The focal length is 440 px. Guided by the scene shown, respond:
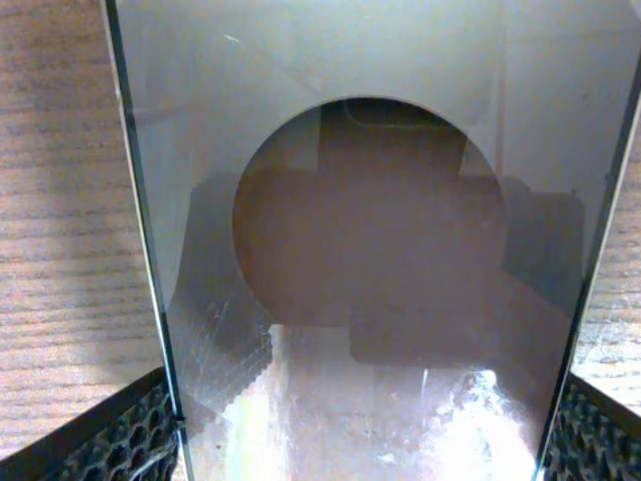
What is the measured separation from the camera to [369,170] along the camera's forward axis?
7.4 centimetres

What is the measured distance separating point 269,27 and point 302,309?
4.9 centimetres

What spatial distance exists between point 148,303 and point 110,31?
0.166ft

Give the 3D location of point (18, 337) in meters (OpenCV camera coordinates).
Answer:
(-0.064, 0.021, 0.099)

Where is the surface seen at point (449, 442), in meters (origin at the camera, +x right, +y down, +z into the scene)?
(0.028, 0.043, 0.090)

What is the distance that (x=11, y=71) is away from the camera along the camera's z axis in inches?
3.02

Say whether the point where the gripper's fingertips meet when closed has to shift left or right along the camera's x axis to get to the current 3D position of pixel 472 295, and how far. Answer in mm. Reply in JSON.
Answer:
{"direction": "right", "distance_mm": 19}

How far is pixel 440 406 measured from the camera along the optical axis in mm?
87

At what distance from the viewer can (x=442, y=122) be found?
70 millimetres

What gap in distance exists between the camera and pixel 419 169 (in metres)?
0.073

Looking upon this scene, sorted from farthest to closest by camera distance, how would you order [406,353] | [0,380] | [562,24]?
[0,380], [406,353], [562,24]

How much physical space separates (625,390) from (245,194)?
0.092 metres

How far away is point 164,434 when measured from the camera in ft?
0.309

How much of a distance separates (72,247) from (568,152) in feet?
0.306

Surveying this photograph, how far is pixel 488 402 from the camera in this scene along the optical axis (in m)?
0.086

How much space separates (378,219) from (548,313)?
3.8 centimetres

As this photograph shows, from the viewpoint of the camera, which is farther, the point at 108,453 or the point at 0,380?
the point at 0,380

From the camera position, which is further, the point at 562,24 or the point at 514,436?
the point at 514,436

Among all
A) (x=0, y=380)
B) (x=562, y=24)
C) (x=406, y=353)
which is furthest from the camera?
(x=0, y=380)

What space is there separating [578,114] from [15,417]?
0.136 m

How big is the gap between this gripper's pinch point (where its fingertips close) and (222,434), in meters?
0.031

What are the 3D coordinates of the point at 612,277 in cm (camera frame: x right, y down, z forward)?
(5.7, 0.7, 7.9)

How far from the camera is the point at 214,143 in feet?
0.247

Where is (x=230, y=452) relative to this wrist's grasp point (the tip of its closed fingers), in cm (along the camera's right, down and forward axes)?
(-2.8, 1.2, 0.2)

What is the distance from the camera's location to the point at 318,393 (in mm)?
89
